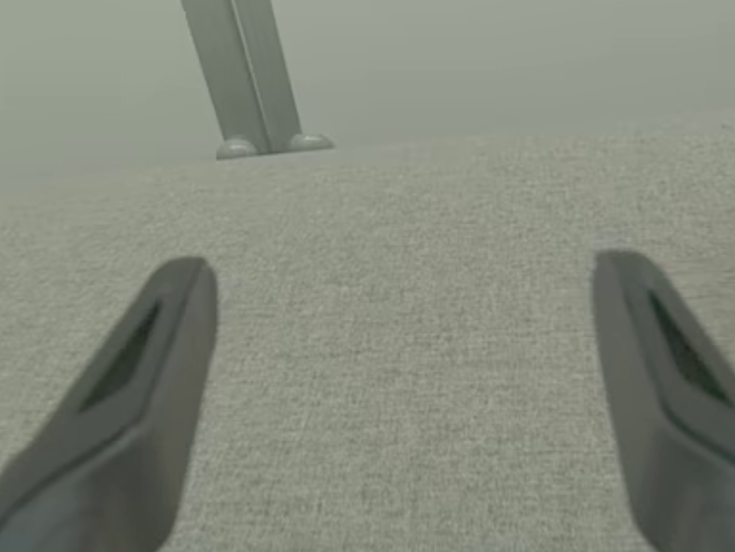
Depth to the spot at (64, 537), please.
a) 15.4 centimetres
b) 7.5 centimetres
b)
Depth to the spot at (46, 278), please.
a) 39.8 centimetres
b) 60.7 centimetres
a)
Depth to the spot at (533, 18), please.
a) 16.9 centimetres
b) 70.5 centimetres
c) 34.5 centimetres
b)
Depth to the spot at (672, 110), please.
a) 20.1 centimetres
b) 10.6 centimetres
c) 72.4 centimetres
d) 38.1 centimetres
c)
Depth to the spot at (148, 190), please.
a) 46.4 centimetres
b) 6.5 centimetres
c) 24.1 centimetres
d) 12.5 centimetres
a)
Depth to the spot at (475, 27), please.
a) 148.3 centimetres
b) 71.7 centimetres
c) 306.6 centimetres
b)
